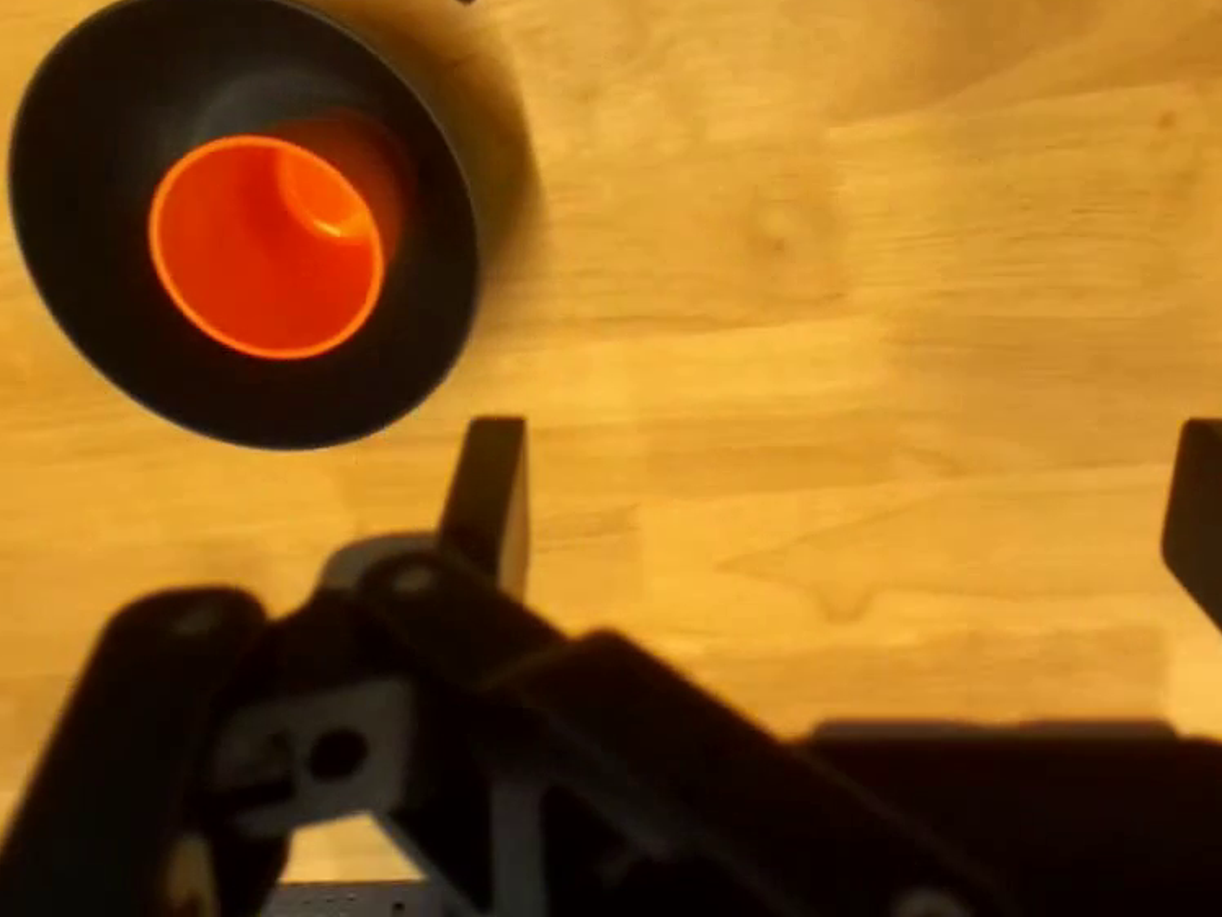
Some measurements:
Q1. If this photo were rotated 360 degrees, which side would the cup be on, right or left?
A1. left

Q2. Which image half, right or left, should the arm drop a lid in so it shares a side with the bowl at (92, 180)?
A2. left

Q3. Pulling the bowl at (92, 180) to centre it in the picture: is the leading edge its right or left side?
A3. right

